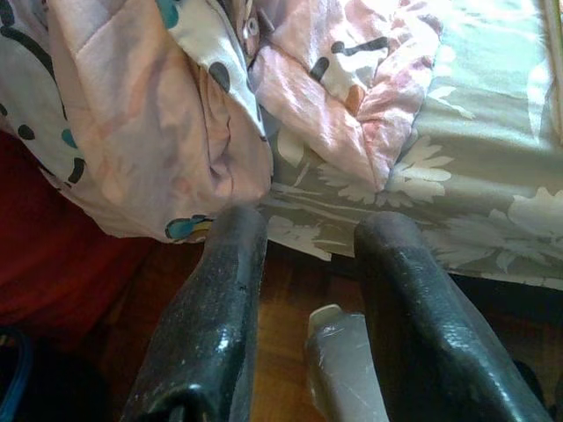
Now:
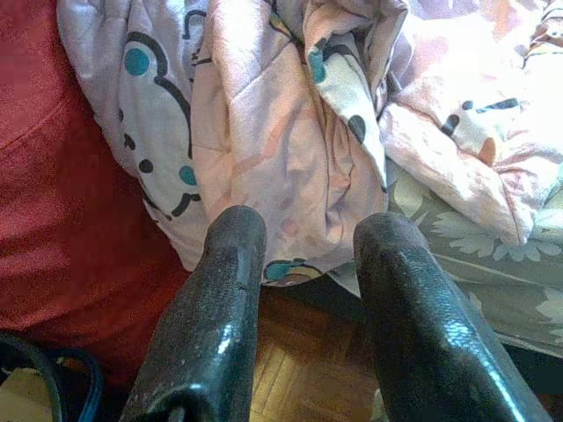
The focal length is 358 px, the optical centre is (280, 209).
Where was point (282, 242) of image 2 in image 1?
[177, 200]
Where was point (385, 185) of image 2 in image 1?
[264, 135]
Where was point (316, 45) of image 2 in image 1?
out of view
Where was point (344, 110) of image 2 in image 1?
[203, 57]
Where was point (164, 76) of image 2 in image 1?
[12, 26]
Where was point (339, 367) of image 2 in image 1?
[279, 305]
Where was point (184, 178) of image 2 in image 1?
[69, 143]
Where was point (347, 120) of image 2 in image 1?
[207, 68]
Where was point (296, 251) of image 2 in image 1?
[194, 208]
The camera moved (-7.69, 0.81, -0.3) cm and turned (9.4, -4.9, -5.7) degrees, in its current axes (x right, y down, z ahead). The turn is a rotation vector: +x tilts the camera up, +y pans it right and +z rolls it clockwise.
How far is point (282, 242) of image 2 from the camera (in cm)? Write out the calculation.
Same point in image 1: (177, 200)
Lens distortion: small
Corrected for the turn = (177, 200) rotated by (-9.4, 4.9, 5.7) degrees = (207, 250)
Shift in x = 207 - 282 = -75 px
Pixels from centre = 207 - 280 = -73 px
Depth = (focal length * move right - pixels from centre * move ahead) / shift = (358 * (-7.69) - (-73) * (-0.3)) / (-75) = (-2753.02 - 21.9) / (-75) = -2774.92 / (-75) = 37.0 cm
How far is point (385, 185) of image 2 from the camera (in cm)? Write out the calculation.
Same point in image 1: (264, 135)
Lens distortion: small
Corrected for the turn = (264, 135) rotated by (-9.4, 4.9, 5.7) degrees = (299, 195)
Shift in x = 299 - 385 = -86 px
Pixels from centre = 299 - 280 = 19 px
Depth = (focal length * move right - pixels from centre * move ahead) / shift = (358 * (-7.69) - 19 * (-0.3)) / (-86) = (-2753.02 - (-5.7)) / (-86) = -2747.32 / (-86) = 31.9 cm
